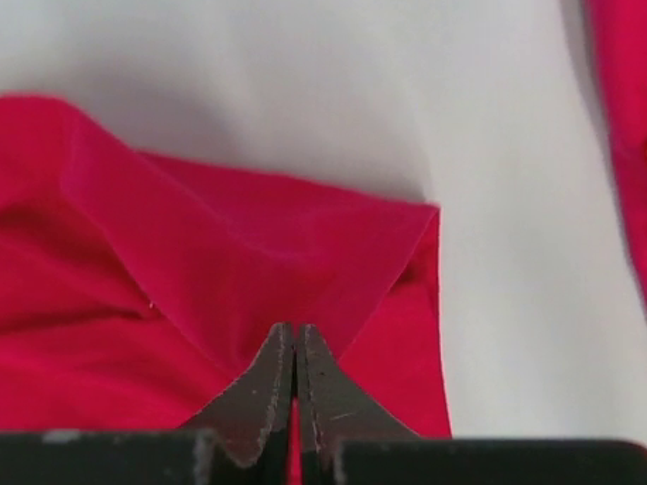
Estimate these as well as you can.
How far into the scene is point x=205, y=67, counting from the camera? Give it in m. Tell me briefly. In camera coordinates, point x=205, y=67 has a depth of 0.261 meters.
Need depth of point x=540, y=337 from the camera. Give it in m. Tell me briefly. Point x=540, y=337 is at a depth of 0.296 meters.
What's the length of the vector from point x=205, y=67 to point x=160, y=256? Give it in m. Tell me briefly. Going straight from point x=205, y=67 to point x=160, y=256 covers 0.093 meters.
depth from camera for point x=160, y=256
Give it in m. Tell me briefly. Seen from the camera, point x=160, y=256 lies at a depth of 0.236 meters.
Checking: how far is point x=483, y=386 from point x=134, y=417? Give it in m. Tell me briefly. The real-world distance between point x=483, y=386 and point x=134, y=417 is approximately 0.193 meters.
